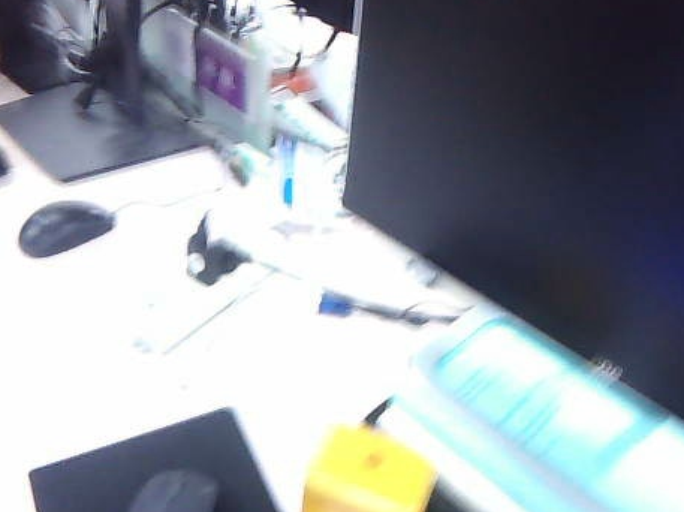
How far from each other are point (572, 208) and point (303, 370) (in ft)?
1.188

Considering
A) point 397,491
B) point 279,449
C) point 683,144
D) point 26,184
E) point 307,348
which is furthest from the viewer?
point 26,184

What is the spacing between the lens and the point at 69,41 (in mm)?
1219

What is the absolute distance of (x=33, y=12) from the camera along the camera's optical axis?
1.305 meters

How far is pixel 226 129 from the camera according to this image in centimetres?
100.7

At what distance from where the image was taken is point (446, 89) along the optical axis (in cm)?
47.2

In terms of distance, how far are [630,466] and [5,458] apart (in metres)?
0.521

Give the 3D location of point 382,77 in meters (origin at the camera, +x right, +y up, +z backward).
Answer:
(0.030, 0.133, -0.513)

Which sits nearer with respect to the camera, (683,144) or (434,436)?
(683,144)

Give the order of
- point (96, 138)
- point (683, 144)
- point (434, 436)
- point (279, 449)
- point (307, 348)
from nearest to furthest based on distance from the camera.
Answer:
point (683, 144) < point (434, 436) < point (279, 449) < point (307, 348) < point (96, 138)

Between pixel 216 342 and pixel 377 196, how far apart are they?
26.7 cm

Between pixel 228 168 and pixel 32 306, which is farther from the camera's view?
pixel 228 168

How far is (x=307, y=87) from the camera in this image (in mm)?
1005

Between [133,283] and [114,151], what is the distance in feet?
0.920

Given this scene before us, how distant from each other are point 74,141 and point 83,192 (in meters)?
0.122

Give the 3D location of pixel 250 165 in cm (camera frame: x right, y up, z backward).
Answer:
(-12.6, 12.6, -96.8)

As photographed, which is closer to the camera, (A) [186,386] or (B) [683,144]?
(B) [683,144]

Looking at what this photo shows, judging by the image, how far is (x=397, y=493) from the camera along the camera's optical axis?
1.449ft

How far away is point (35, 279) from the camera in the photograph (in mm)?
788

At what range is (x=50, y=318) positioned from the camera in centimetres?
74.0

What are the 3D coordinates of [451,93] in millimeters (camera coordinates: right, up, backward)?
(75, 111, -470)

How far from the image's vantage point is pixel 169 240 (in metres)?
0.861

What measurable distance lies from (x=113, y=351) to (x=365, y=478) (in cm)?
36.2
